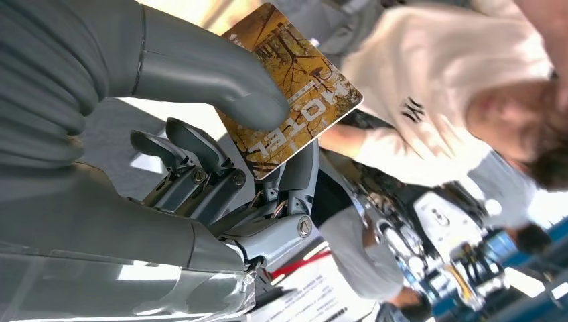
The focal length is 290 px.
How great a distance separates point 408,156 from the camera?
2.422ft

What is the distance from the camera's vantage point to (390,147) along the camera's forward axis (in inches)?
29.17

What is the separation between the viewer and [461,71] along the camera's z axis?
0.643 meters

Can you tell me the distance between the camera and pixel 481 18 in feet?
2.040

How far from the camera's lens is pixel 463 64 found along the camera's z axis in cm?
64.1

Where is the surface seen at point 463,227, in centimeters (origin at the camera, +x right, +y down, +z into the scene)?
(108.7, 38.1, 172.7)

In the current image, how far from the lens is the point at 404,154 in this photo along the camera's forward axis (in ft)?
2.432

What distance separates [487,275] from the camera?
1739 mm

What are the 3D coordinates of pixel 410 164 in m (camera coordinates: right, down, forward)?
(0.330, -0.002, 0.742)

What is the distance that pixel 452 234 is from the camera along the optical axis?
1.736 metres

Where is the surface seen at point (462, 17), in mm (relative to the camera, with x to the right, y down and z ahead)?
(404, -332, 643)

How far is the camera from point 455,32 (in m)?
0.651
